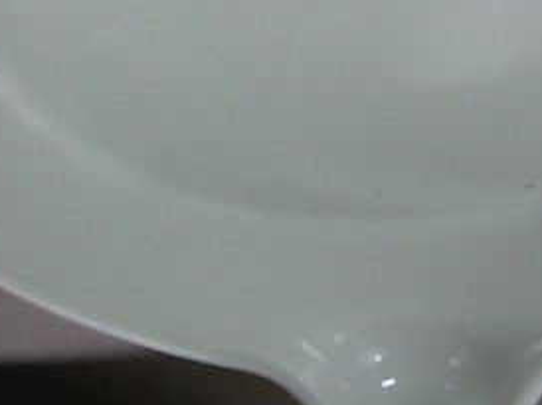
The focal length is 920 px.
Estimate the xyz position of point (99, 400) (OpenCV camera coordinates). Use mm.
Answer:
(-45, 52, 245)

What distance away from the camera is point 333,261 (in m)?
0.192

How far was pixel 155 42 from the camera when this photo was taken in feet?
0.672

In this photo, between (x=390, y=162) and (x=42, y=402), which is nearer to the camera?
(x=390, y=162)

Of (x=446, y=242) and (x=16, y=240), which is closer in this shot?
(x=16, y=240)

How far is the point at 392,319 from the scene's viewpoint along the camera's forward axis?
17.0 centimetres

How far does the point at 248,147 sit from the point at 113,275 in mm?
51

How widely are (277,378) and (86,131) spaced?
77 mm

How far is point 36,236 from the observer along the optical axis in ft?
0.564

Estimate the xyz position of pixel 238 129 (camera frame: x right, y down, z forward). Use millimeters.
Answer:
(-7, -16, 208)

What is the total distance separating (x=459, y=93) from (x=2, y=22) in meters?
0.099

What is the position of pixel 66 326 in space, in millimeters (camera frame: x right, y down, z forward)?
(-52, 32, 241)

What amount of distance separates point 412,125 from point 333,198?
2.4cm

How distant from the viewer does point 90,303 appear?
0.532 ft

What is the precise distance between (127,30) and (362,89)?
5.3cm

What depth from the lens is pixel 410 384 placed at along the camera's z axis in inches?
6.36

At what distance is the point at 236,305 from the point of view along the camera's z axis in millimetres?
172

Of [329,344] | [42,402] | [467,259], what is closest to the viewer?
[329,344]

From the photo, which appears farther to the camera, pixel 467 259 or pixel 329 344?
pixel 467 259

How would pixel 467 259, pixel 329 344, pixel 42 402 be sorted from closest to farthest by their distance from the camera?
pixel 329 344
pixel 467 259
pixel 42 402

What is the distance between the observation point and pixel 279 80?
0.207 metres

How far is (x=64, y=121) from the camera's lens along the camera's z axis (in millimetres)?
204

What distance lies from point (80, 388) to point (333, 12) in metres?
0.118
